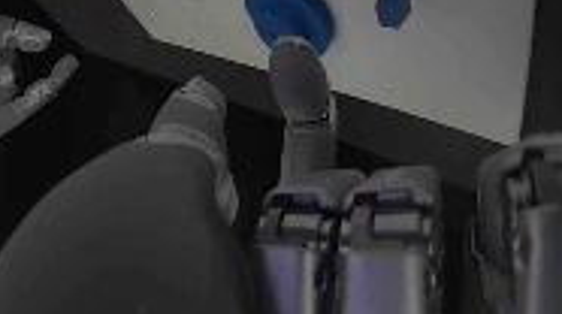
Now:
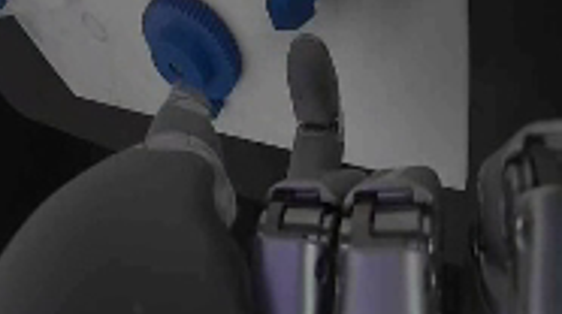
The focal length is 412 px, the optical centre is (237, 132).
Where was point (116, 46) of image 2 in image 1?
[211, 6]
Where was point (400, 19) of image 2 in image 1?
[478, 16]
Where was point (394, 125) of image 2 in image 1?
[463, 94]
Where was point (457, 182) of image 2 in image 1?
[512, 139]
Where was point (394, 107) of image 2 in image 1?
[465, 78]
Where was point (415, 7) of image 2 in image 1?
[491, 10]
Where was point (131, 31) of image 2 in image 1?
out of view
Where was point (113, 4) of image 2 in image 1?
out of view
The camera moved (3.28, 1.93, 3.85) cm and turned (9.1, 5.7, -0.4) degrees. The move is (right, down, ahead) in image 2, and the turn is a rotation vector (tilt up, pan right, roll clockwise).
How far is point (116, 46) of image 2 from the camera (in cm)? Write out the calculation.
Same point in image 1: (211, 6)
Lens distortion: too large to triangulate
Depth ≈ 27.3 cm
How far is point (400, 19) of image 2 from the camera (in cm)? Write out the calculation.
Same point in image 1: (478, 16)
Lens distortion: too large to triangulate
Depth ≈ 14.2 cm
